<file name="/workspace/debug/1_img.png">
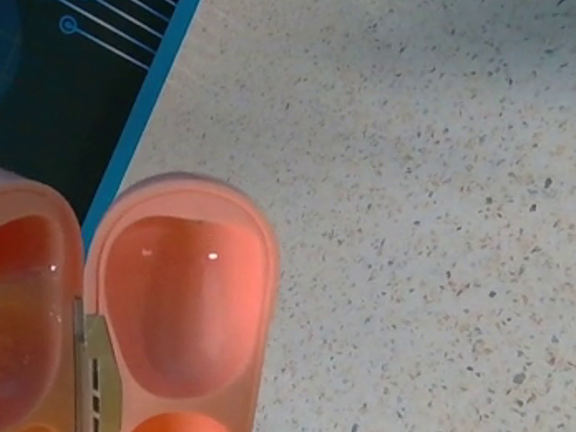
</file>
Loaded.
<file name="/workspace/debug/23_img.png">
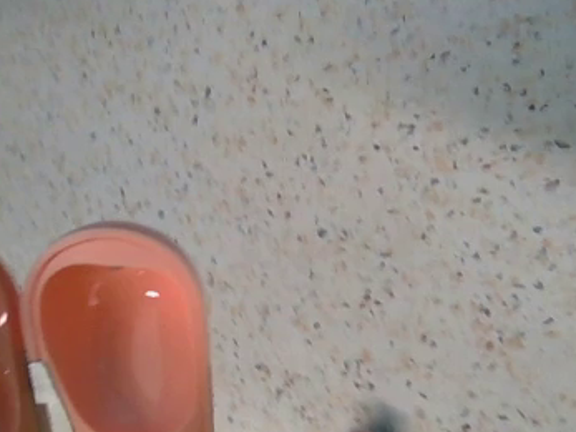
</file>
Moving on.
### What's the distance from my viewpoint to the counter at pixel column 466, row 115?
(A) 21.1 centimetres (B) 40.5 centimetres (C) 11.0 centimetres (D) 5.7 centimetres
(A) 21.1 centimetres

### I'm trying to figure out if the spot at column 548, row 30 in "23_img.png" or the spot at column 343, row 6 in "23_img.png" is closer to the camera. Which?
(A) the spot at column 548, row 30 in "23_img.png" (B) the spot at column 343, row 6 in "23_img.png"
(A) the spot at column 548, row 30 in "23_img.png"

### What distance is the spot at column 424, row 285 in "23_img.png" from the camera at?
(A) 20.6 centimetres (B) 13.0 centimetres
(A) 20.6 centimetres

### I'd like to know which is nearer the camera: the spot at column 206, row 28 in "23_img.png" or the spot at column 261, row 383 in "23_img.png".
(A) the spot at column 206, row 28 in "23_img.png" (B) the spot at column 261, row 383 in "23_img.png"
(B) the spot at column 261, row 383 in "23_img.png"

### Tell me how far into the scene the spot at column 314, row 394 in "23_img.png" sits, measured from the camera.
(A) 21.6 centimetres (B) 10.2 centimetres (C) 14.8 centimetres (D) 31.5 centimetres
(A) 21.6 centimetres

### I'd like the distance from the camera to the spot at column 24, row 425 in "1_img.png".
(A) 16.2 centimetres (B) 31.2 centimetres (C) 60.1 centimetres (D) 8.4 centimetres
(D) 8.4 centimetres

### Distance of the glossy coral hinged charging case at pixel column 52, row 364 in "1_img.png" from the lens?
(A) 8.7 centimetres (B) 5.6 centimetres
(A) 8.7 centimetres

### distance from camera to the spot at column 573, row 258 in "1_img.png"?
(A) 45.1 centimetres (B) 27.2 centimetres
(B) 27.2 centimetres

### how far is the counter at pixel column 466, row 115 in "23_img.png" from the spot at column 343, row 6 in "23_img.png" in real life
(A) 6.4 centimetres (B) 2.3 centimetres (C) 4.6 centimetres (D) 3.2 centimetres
(A) 6.4 centimetres

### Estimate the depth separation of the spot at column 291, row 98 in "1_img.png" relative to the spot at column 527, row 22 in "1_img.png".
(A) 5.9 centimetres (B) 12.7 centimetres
(B) 12.7 centimetres

